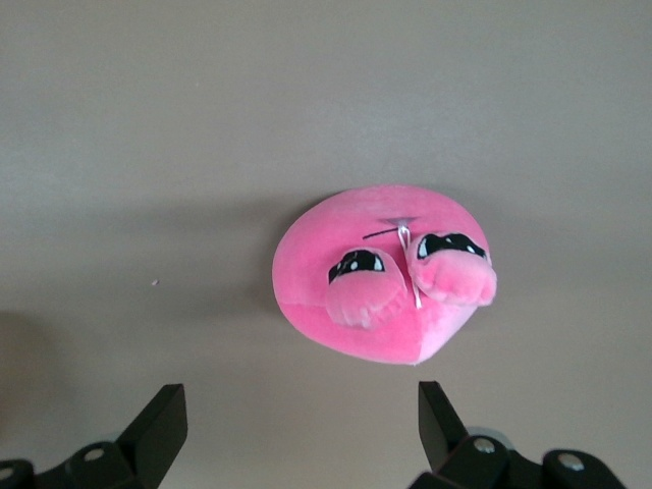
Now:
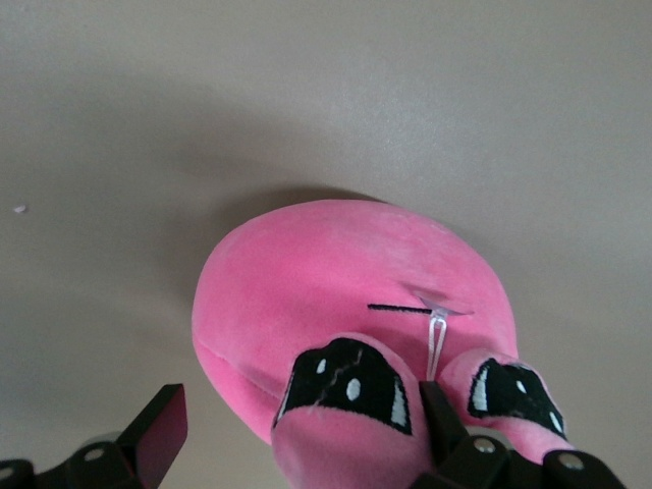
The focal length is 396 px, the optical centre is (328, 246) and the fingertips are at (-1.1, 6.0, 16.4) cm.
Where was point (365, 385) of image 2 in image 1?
[359, 262]
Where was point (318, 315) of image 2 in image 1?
[337, 253]
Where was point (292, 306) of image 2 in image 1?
[322, 254]
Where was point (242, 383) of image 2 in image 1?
[313, 310]
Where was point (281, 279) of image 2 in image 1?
[312, 244]
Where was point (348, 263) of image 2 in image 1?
[346, 221]
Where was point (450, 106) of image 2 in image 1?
[389, 111]
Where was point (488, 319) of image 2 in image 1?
[441, 223]
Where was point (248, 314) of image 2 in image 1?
[301, 270]
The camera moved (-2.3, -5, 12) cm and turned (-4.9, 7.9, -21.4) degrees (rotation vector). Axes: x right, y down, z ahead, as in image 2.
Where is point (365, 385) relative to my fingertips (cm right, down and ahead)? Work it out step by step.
In image 1: (359, 262)
Lens distortion: small
Corrected for the turn = (359, 262) rotated by (4.9, -7.9, 21.4) degrees = (304, 229)
Disparity in y = 229 − 385 = -156 px
Pixels from centre = 229 − 246 = -17 px
Depth = (focal length × move down − pixels from centre × move ahead) ÷ disparity = (396 × (-5) − (-17) × 12) ÷ (-156) = (-1980 − (-204)) ÷ (-156) = -1776 ÷ (-156) = 11.4 cm
Right of the camera = (x − centre x) × depth ÷ focal length = (365 − 328) × 11.4 ÷ 396 = 1.1 cm
Down from the camera = (y − centre y) × depth ÷ focal length = (385 − 246) × 11.4 ÷ 396 = 4.0 cm
From the fingertips = (right, down, depth) − fingertips = (1.1, 4.0, 11.4) − (-1.1, 6.0, 16.4) = (2.2, -2.0, -5.0) cm
Between the fingers? no
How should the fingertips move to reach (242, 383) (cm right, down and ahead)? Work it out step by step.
In image 1: (313, 310)
Lens distortion: small
Corrected for the turn = (313, 310) rotated by (4.9, -7.9, 21.4) degrees = (243, 257)
Disparity in y = 257 − 383 = -126 px
Pixels from centre = 257 − 246 = 11 px
Depth = (focal length × move down − pixels from centre × move ahead) ÷ disparity = (396 × (-5) − 11 × 12) ÷ (-126) = (-1980 − 132) ÷ (-126) = -2112 ÷ (-126) = 16.8 cm
Right of the camera = (x − centre x) × depth ÷ focal length = (242 − 328) × 16.8 ÷ 396 = -3.6 cm
Down from the camera = (y − centre y) × depth ÷ focal length = (383 − 246) × 16.8 ÷ 396 = 5.8 cm
From the fingertips = (right, down, depth) − fingertips = (-3.6, 5.8, 16.8) − (-1.1, 6.0, 16.4) = (-2.5, -0.2, 0.4) cm
Between the fingers? maybe
